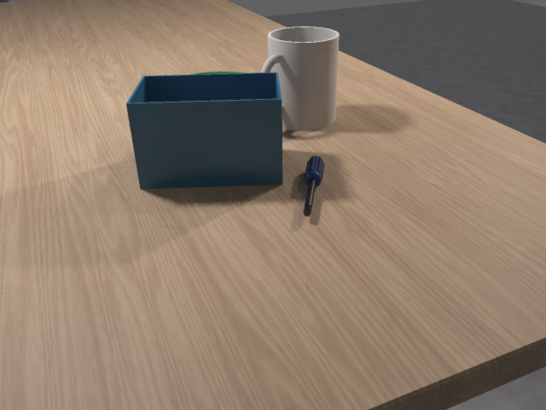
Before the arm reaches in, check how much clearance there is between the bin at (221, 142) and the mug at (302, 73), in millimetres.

Around 33 mm

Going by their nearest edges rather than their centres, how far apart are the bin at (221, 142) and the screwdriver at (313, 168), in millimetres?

Around 21 mm

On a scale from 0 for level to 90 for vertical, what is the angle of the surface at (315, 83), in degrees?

Around 90°

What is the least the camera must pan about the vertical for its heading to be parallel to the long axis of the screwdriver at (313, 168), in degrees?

Around 9°

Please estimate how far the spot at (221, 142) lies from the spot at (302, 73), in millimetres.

Around 165 mm

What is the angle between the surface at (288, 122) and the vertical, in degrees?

Around 0°

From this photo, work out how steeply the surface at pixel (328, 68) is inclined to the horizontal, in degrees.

Around 90°

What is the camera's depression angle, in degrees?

Around 30°

